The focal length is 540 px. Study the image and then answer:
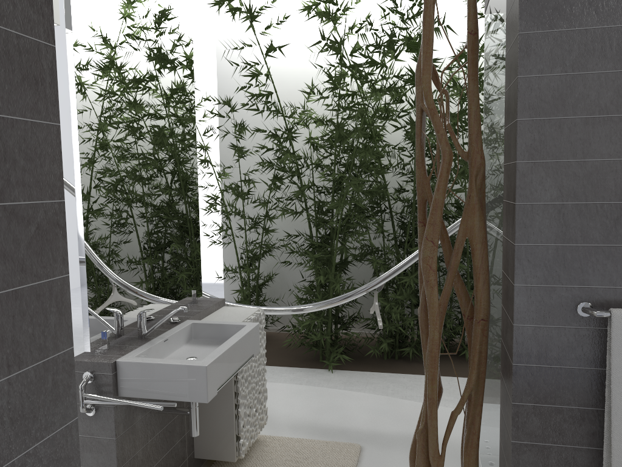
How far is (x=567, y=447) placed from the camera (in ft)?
5.83

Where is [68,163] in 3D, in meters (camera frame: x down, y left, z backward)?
(-1.16, 4.01, -8.91)

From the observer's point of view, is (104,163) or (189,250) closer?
(104,163)

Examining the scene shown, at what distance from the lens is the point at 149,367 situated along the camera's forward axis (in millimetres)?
2118

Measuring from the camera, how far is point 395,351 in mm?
5297

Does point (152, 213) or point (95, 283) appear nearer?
point (95, 283)

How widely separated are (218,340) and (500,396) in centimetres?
134

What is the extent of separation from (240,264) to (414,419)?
334 centimetres

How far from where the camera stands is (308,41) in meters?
5.94

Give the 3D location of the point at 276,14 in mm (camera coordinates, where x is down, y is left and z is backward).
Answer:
(-2429, 388, -5992)

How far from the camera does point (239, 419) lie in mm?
2800

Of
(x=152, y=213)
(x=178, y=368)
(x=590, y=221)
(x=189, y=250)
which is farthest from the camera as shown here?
(x=189, y=250)

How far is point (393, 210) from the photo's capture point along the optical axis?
233 inches

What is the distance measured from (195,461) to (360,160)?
10.8ft

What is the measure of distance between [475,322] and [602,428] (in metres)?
0.51

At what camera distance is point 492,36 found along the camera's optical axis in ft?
7.96

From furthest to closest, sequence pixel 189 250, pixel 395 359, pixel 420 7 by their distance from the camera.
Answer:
pixel 395 359, pixel 420 7, pixel 189 250

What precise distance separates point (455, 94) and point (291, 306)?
247 cm

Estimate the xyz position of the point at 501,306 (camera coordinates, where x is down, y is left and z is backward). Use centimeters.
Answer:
(29, -74, -210)

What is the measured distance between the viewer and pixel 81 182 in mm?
2138

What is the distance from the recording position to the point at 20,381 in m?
0.86

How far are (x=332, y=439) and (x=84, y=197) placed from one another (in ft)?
6.70

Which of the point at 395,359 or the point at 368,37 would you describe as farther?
the point at 368,37
